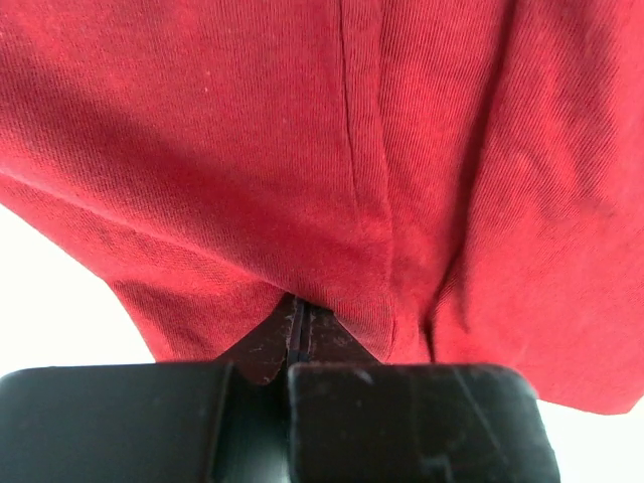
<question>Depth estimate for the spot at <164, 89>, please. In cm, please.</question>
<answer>9.6 centimetres.</answer>
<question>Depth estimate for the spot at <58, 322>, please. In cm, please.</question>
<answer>15.7 centimetres.</answer>
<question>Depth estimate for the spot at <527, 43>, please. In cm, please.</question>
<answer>9.1 centimetres.</answer>
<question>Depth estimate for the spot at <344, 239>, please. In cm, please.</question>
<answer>12.3 centimetres.</answer>
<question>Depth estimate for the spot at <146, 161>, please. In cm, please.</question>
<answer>10.1 centimetres.</answer>
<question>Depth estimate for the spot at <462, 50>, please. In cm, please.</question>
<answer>9.3 centimetres.</answer>
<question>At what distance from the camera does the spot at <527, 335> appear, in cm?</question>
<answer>15.0 centimetres.</answer>
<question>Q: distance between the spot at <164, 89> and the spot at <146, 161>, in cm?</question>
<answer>1.9 centimetres.</answer>
